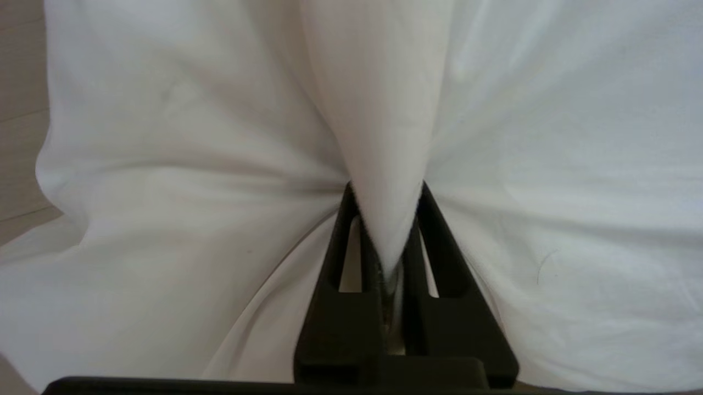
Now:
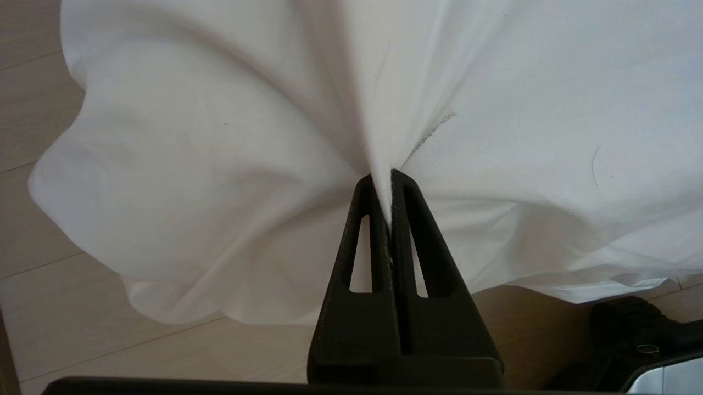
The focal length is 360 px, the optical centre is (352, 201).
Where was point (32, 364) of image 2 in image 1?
out of view
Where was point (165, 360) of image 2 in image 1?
out of view
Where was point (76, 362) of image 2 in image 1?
out of view
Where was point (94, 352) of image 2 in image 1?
out of view
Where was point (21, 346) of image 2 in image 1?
out of view
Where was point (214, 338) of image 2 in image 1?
out of view
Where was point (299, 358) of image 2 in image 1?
out of view
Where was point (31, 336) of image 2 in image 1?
out of view
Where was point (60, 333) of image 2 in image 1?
out of view
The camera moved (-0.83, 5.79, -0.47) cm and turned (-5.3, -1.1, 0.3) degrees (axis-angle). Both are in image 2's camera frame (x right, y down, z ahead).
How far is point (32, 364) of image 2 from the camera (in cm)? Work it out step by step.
Same point in image 1: out of view, so can't triangulate
Estimated depth ≈ 66.3 cm
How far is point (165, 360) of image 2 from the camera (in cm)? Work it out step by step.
Same point in image 1: out of view, so can't triangulate
Estimated depth ≈ 65.4 cm
